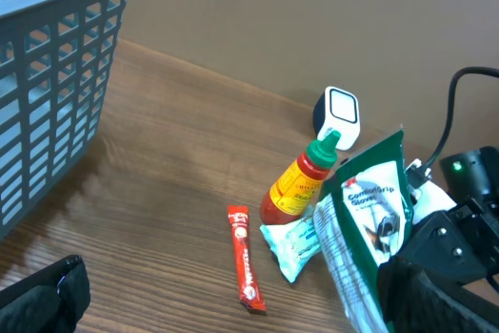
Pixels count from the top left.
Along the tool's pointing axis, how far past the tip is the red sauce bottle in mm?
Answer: 296
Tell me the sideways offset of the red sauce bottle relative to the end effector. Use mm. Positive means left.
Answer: -82
